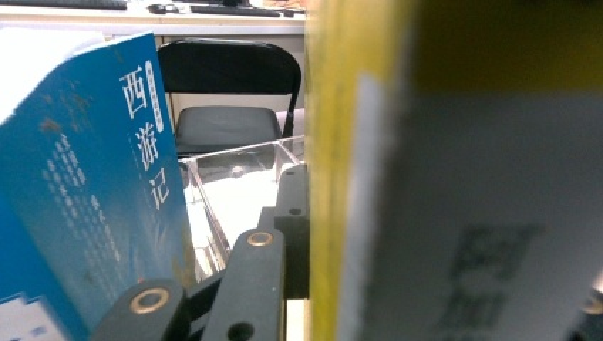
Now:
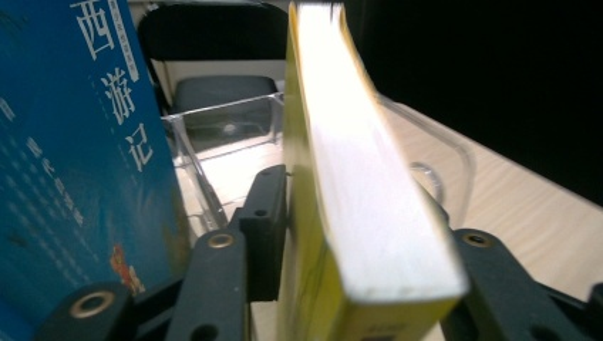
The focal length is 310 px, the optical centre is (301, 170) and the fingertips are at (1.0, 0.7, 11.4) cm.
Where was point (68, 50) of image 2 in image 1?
[116, 115]
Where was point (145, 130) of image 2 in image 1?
[165, 173]
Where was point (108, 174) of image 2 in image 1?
[136, 215]
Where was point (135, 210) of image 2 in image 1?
[153, 246]
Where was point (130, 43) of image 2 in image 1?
[159, 100]
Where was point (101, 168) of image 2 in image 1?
[132, 211]
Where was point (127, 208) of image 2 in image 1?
[148, 244]
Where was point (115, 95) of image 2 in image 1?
[144, 146]
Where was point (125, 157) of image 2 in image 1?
[148, 198]
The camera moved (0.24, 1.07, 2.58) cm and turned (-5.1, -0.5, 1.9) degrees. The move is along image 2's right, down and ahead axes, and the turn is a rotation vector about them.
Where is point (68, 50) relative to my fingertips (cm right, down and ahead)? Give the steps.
In image 1: (116, 115)
Lens distortion: small
Corrected for the turn = (116, 115) rotated by (5.1, 0.5, -1.9) degrees = (114, 93)
Parallax in x = 114 - 68 = 46 px
Pixels from centre = 114 - 301 = -187 px
Depth = (focal length * move right - pixels from centre * move ahead) / parallax = (310 * 0.24 - (-187) * 2.58) / 46 = (74.4 - (-482.46)) / 46 = 556.86 / 46 = 12.1 cm
Right of the camera ≈ -9.2 cm
Down from the camera ≈ -4.8 cm
From the fingertips = (right, down, depth) - fingertips = (-9.2, -4.8, 12.1) - (1.0, 0.7, 11.4) = (-10.2, -5.5, 0.7) cm
Would the fingertips close on that exact spot? no
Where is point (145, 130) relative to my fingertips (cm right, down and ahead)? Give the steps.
In image 1: (165, 173)
Lens distortion: small
Corrected for the turn = (165, 173) rotated by (5.1, 0.5, -1.9) degrees = (168, 150)
Parallax in x = 168 - 145 = 23 px
Pixels from centre = 168 - 301 = -133 px
Depth = (focal length * move right - pixels from centre * move ahead) / parallax = (310 * 0.24 - (-133) * 2.58) / 23 = (74.4 - (-343.14)) / 23 = 417.54 / 23 = 18.2 cm
Right of the camera = (x - centre x) * depth / focal length = (145 - 301) * 18.2 / 310 = -9.2 cm
Down from the camera = (y - centre y) * depth / focal length = (130 - 170) * 18.2 / 310 = -2.3 cm
From the fingertips = (right, down, depth) - fingertips = (-9.2, -2.3, 18.2) - (1.0, 0.7, 11.4) = (-10.2, -3.0, 6.8) cm
Would the fingertips close on that exact spot? no
